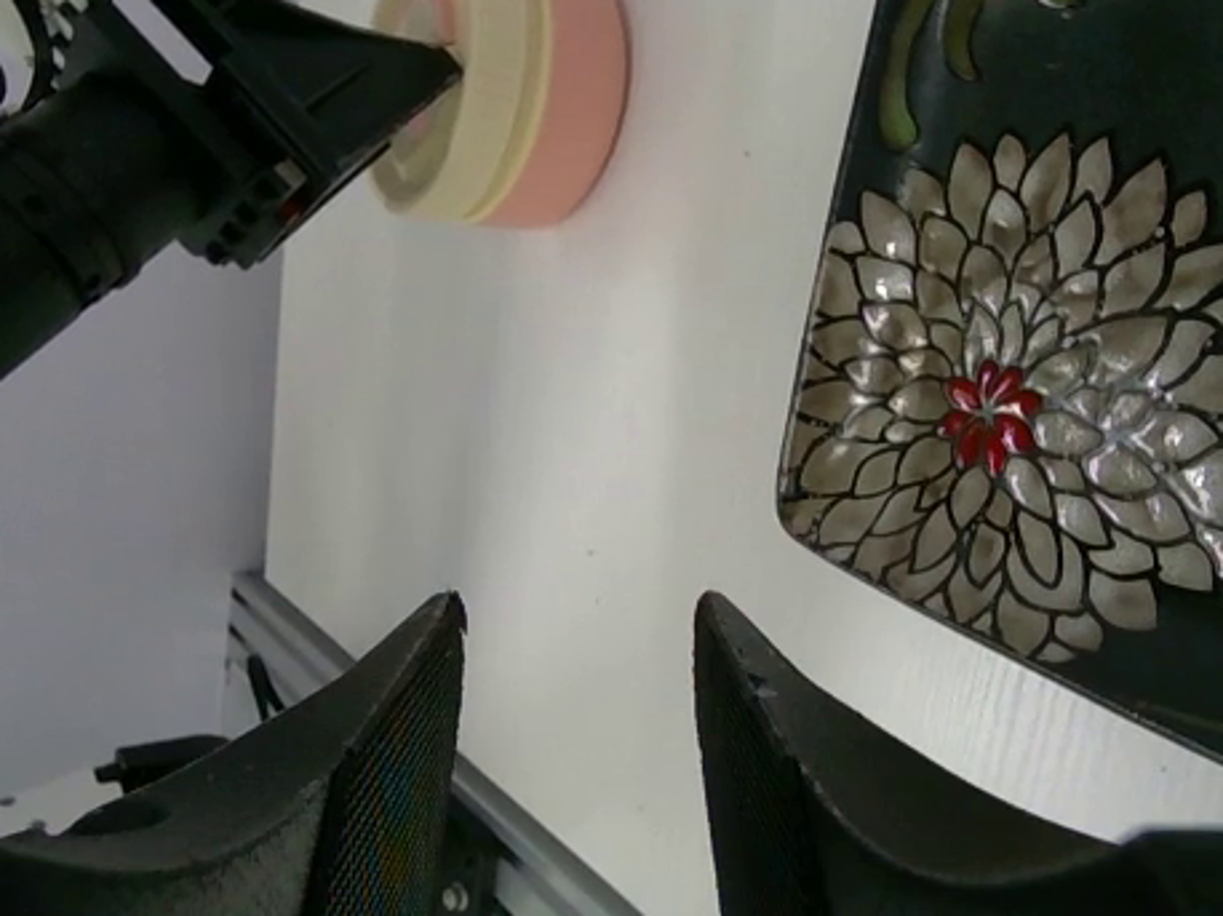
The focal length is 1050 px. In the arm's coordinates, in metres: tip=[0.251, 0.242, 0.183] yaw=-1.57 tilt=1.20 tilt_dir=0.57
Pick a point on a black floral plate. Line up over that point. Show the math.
Black floral plate: at (1122, 409)
Where the gripper would land: (1129, 567)
Error right in the image ≈ -0.002 m
Error up in the image ≈ 0.037 m
Image right, in the arm's axes = (cos(yaw), sin(yaw)) = (cos(-1.57), sin(-1.57)) = (0.001, -1.000)
Image up, in the arm's axes = (-sin(yaw), cos(yaw)) = (1.000, 0.001)
Move = error right × image right + error up × image up = -0.002 × (0.001, -1.000) + 0.037 × (1.000, 0.001) = (0.037, 0.002) m
New position = tip + move = (0.251, 0.242) + (0.037, 0.002) = (0.288, 0.244) m
Length of the move = √(0.037² + 0.002²) = 0.037 m
Already lined up (within 0.02 m)? 0.037 ≥ 0.02, so no
